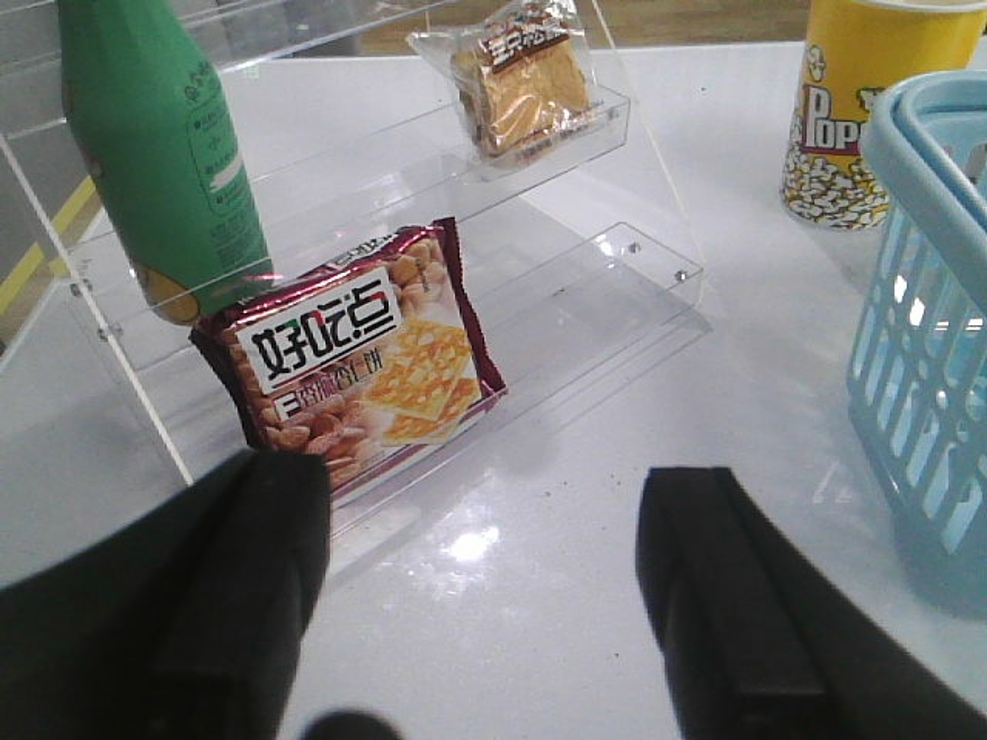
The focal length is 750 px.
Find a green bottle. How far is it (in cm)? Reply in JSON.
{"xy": [142, 91], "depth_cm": 30.8}
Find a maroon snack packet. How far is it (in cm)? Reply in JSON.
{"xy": [358, 366], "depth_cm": 38.5}
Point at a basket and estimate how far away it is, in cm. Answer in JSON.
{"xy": [916, 376], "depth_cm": 36.5}
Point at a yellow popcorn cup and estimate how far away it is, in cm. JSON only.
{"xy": [869, 45], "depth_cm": 49.2}
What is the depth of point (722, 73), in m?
0.809
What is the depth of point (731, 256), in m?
0.578
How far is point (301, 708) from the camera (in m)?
0.345
